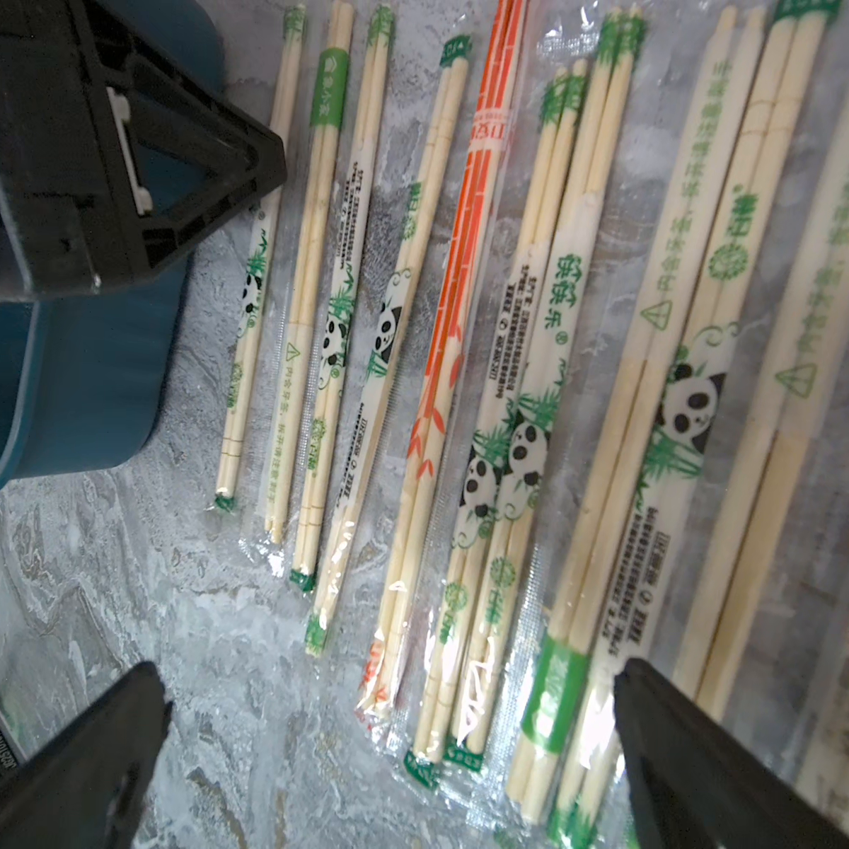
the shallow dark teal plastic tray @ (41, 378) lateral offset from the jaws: left by 5.6 in
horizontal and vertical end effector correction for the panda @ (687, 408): right by 2.7 in, then up by 1.5 in
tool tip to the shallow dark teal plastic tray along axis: 4.4 in
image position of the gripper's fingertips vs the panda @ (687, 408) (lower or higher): lower
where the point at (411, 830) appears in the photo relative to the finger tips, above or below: below
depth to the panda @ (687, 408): 4.5 in
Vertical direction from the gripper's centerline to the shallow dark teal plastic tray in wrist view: up
